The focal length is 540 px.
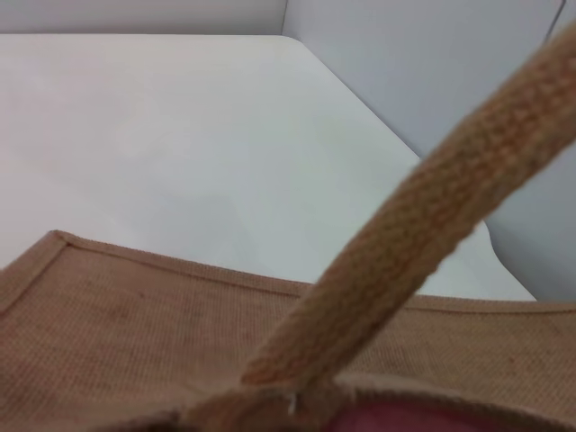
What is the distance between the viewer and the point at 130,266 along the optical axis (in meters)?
0.346

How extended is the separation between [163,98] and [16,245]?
0.234 metres

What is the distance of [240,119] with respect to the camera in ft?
1.753

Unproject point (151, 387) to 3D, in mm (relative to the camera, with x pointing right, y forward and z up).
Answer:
(-73, 280, -87)

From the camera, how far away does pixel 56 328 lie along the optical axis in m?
0.298

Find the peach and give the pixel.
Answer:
[431,419]

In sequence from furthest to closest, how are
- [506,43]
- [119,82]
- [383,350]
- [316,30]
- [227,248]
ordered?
1. [316,30]
2. [119,82]
3. [506,43]
4. [227,248]
5. [383,350]

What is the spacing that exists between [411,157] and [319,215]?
155 millimetres

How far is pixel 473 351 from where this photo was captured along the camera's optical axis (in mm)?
340

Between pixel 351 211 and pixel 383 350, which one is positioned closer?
pixel 383 350

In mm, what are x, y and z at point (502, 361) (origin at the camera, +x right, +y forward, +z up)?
(128, 336, -88)

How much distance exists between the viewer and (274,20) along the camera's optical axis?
0.736 meters

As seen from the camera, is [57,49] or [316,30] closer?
[57,49]

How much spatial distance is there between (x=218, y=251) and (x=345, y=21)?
0.373 metres

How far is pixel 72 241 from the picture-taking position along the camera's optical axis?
35.4 centimetres

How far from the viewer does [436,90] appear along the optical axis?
52.2cm

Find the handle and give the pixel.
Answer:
(422, 234)

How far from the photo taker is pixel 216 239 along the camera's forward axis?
39.1 cm

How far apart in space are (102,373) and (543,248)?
341 millimetres
